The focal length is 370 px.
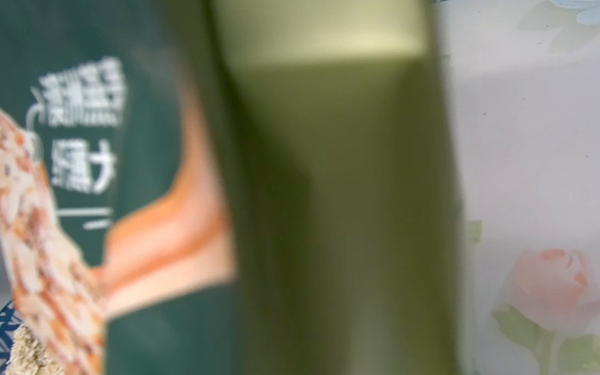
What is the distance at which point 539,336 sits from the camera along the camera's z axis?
16.6 centimetres

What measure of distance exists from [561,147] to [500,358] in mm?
158

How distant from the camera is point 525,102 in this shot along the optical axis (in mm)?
290

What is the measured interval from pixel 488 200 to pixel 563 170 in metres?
0.054

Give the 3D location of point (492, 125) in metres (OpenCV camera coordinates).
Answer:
(0.158, -0.047, 0.284)

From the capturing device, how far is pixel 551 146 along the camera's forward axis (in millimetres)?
247

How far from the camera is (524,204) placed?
0.222 meters

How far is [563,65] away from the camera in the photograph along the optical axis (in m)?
0.305

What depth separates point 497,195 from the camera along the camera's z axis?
0.235 metres

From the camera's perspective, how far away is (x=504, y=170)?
0.814ft

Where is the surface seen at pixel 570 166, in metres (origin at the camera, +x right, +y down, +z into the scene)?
(0.185, -0.013, 0.229)

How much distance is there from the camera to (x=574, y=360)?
154 millimetres

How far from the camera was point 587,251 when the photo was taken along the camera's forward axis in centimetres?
18.6

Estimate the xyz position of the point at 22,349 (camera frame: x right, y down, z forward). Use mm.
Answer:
(-137, 76, 200)
